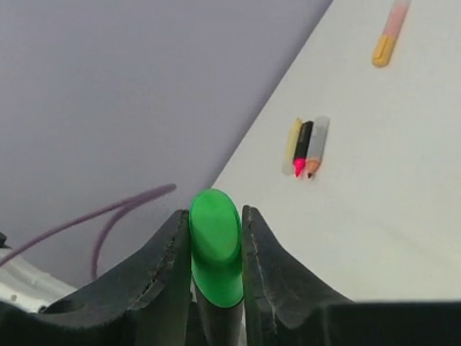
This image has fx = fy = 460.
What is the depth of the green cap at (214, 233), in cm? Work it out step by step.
True size: about 3.6 cm
Opposite edges: (213, 189), (217, 305)
Size in pixels = sqrt((217 - 213)^2 + (305 - 189)^2) = 116 px
Depth = focal length * true size / size in pixels = 460 * 3.6 / 116 = 14.3 cm
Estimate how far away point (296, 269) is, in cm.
9.2
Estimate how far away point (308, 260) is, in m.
0.59
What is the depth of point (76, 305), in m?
0.07
